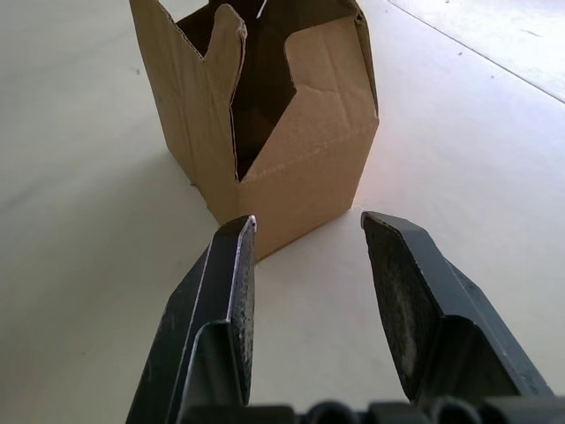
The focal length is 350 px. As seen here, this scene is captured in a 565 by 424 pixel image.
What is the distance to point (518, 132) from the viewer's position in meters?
0.209

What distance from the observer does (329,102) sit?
133mm

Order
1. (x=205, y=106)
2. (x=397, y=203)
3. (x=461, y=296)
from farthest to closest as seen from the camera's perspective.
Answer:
(x=397, y=203) → (x=205, y=106) → (x=461, y=296)

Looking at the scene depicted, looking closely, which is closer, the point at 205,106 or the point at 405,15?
the point at 205,106

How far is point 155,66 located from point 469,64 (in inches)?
8.52

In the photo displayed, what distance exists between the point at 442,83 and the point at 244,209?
7.24 inches

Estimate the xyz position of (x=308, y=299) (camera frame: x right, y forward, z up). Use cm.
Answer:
(1.0, 15.8, -4.0)

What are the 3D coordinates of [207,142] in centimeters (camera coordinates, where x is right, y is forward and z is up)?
(-3.1, 13.7, 2.7)

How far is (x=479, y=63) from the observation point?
0.822ft

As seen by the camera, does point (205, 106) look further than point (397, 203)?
No

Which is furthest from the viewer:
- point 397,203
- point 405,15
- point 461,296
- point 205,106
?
point 405,15

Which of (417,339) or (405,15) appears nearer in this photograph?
(417,339)

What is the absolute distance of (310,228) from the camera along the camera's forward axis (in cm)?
17.6

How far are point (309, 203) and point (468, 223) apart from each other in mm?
83

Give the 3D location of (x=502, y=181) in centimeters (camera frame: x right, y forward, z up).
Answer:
(11.7, 18.8, 1.6)

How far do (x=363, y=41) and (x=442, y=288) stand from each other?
0.105 m

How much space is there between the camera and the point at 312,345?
145 millimetres

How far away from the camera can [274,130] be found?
126 millimetres

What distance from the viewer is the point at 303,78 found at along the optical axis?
12.7 centimetres

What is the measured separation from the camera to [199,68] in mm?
120

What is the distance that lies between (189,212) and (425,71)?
0.192 m

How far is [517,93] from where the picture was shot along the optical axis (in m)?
0.229

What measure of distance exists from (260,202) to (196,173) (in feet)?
0.167
